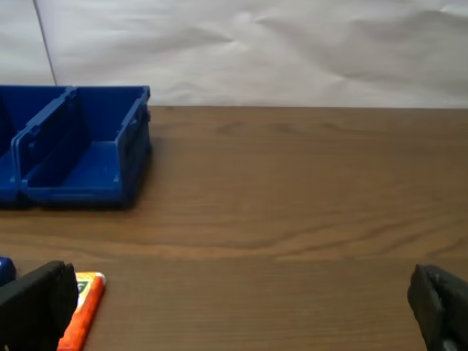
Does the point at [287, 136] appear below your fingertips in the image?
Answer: No
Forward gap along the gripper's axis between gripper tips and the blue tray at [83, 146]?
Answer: 337 mm
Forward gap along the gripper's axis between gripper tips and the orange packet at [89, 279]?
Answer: 123 mm
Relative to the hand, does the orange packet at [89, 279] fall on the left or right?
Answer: Left
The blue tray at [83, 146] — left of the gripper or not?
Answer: Yes
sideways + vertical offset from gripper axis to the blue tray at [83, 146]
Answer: Left: 217 mm, then down: 135 mm
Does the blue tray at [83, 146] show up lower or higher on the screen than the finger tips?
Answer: Higher
